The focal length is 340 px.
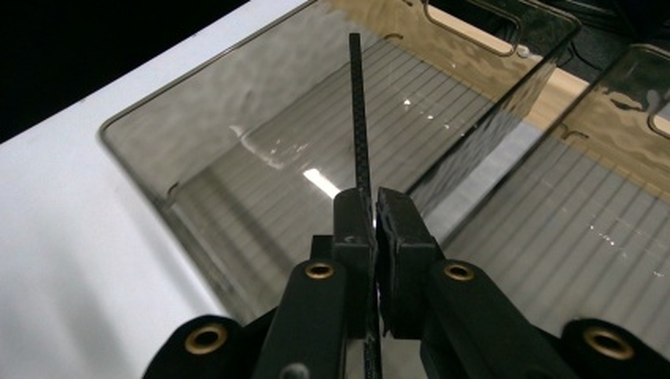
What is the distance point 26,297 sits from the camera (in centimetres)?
23.3

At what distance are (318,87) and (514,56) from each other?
15.6cm

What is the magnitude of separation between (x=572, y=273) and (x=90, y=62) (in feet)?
1.567

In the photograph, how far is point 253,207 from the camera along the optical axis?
25.0 cm

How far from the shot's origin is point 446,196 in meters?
0.240

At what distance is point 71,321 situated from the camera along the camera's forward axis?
0.222 m

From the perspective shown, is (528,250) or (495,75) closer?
(528,250)

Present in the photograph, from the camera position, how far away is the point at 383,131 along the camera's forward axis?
0.273 metres

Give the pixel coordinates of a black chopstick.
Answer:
(359, 119)

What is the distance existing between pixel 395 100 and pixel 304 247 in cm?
14.6

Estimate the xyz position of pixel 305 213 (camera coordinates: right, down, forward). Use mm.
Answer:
(-20, 17, 244)

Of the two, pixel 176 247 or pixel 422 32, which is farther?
pixel 422 32

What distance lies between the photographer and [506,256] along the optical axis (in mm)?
217

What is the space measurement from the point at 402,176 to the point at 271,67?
12.7 cm

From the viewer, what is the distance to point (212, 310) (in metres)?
0.217

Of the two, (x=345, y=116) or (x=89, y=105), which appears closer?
(x=345, y=116)

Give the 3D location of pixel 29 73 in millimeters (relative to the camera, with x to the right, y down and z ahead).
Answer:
(-304, -116, 340)

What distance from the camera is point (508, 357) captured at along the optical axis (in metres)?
0.048
